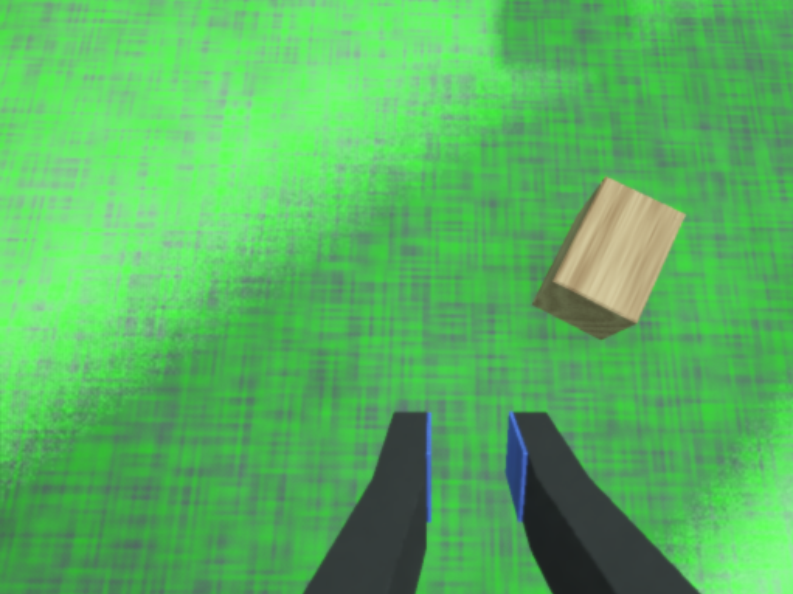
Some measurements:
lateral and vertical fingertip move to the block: right by 7.9 cm and up by 3.5 cm
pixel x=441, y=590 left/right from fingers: left by 0.6 cm
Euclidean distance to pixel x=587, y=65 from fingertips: 29.4 cm
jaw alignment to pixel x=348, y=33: left by 7.0 cm and up by 17.5 cm
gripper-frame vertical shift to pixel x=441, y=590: down by 13.1 cm
